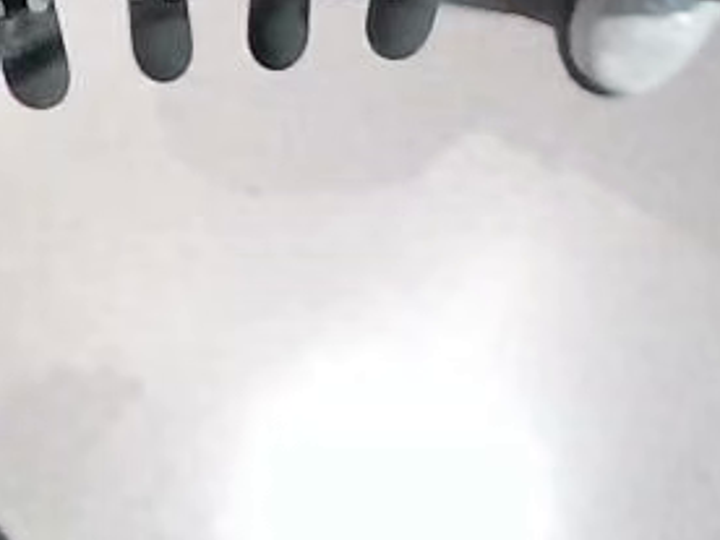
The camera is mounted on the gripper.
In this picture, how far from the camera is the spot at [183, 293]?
55.2 cm
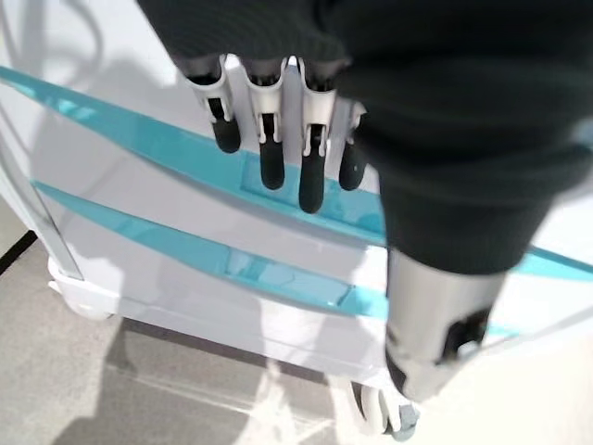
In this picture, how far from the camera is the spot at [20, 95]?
14.5 cm
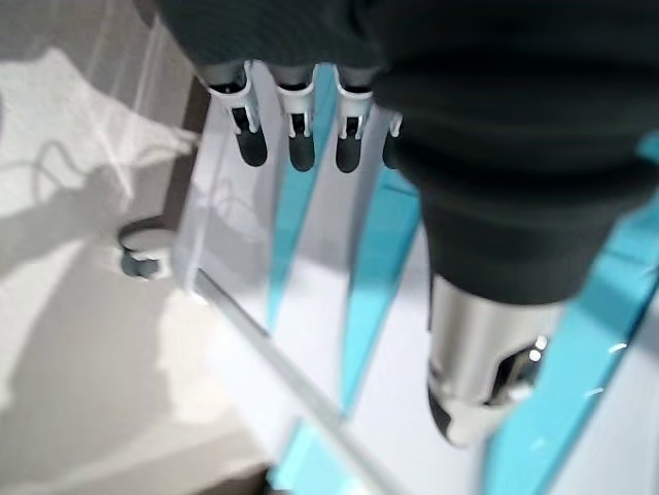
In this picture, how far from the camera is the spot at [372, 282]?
17.6 cm
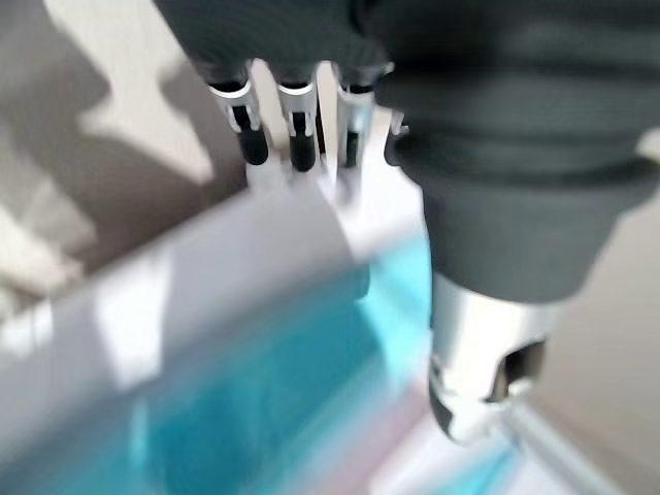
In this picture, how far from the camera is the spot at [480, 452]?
27.4 cm
